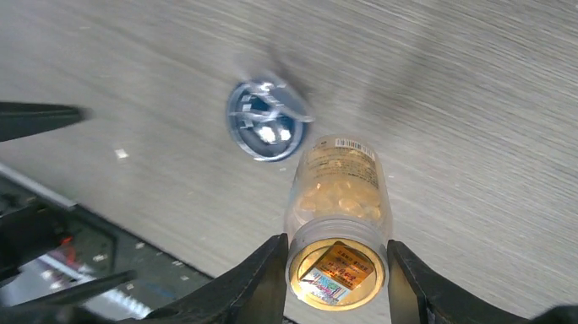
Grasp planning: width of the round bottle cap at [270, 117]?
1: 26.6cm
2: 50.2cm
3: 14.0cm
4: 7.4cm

4

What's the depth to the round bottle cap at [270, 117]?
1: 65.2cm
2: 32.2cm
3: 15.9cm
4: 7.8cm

2

